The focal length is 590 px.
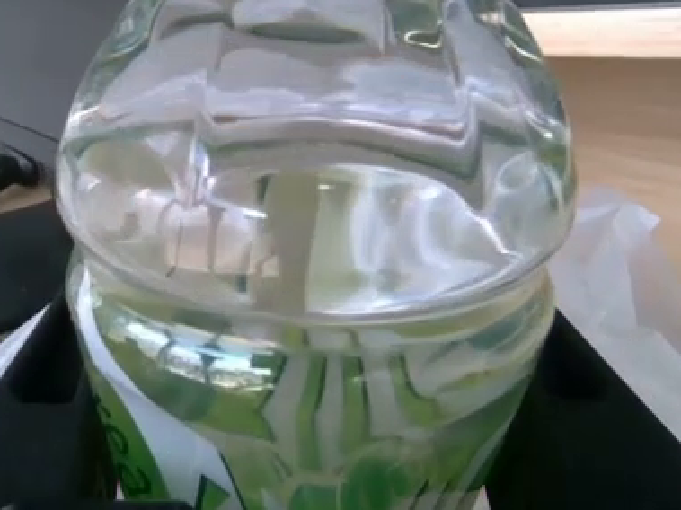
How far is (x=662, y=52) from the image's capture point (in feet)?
0.88

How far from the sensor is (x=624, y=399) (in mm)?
89

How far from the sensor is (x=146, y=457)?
0.261ft

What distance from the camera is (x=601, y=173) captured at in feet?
1.12

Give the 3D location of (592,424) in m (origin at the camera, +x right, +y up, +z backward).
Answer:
(0.033, -0.023, -0.085)

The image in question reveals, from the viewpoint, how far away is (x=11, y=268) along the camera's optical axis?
0.38 m

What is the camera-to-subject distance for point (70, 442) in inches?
2.86

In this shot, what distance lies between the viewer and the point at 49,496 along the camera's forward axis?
0.215ft

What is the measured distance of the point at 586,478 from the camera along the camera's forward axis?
3.02 inches

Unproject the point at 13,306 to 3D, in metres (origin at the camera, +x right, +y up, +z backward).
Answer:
(-0.197, -0.031, -0.330)

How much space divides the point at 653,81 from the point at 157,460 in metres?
0.30

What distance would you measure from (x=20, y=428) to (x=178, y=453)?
21 millimetres

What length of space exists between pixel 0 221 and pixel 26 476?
0.48 meters

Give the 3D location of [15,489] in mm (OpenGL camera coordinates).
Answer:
(-39, -28, -65)

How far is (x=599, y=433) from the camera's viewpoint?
0.08m
